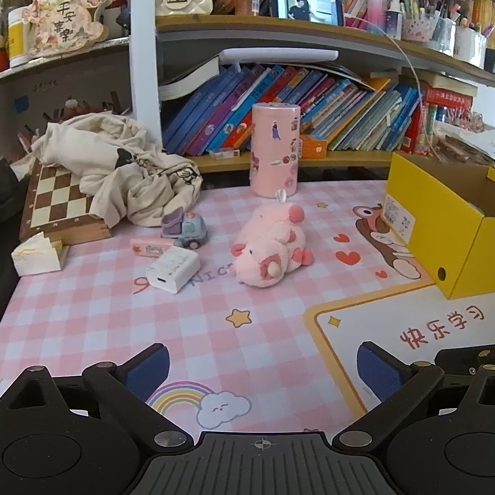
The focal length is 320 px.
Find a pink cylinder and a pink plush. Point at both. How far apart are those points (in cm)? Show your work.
Pink cylinder: at (276, 148), depth ≈ 49.4 cm
Pink plush: at (268, 248), depth ≈ 33.0 cm
Gap across the image ≈ 17.7 cm
Depth gap = 49.4 − 33.0 = 16.4 cm
Distance = √(gap across the image² + depth gap²) = √(17.7² + 16.4²) = 24.1 cm
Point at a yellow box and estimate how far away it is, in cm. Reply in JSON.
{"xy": [480, 232], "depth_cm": 28.5}
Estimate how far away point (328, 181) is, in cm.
66.1
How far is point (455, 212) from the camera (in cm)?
31.9
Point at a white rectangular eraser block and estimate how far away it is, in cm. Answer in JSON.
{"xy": [170, 273], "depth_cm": 33.1}
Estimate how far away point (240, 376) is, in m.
0.26
